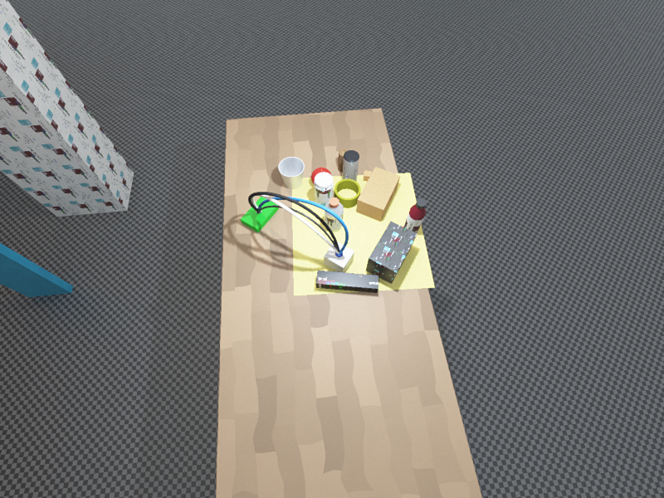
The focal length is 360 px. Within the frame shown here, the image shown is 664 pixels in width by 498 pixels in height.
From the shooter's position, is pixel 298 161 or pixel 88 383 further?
pixel 88 383

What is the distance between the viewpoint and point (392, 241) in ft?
3.54

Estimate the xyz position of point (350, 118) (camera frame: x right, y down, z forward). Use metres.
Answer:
(0.076, -0.532, 1.449)

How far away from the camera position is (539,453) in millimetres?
1683

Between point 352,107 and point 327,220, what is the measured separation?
191.0cm

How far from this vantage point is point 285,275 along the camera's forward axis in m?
1.12

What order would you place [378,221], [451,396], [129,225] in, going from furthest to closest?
1. [129,225]
2. [378,221]
3. [451,396]

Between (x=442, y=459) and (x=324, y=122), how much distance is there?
121.2 centimetres

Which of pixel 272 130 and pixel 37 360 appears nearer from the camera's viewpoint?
pixel 272 130

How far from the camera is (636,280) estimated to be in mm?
2104

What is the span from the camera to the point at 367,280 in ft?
3.54

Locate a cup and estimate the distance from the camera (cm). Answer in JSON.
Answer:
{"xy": [292, 169], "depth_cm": 127.9}

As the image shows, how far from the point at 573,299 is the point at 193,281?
2192 millimetres

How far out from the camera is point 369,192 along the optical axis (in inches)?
46.67

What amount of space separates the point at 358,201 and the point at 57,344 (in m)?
1.83

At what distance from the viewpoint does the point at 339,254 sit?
1090mm

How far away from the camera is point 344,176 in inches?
49.31

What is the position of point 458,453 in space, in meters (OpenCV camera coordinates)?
(0.320, 0.517, 0.899)

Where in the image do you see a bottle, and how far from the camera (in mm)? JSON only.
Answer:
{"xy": [329, 218], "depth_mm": 1126}

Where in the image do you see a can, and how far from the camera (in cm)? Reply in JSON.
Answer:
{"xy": [350, 165], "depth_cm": 118.6}
